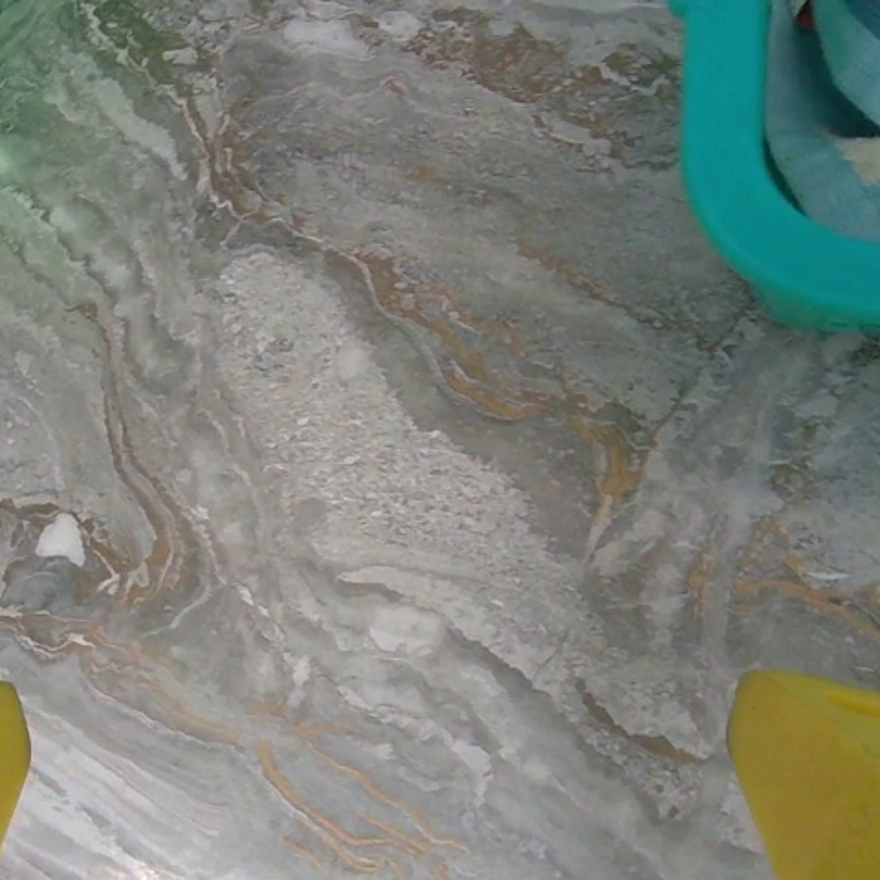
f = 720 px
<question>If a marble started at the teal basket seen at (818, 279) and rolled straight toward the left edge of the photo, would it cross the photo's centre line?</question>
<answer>yes</answer>
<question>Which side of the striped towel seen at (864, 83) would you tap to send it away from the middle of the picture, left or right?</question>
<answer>left</answer>
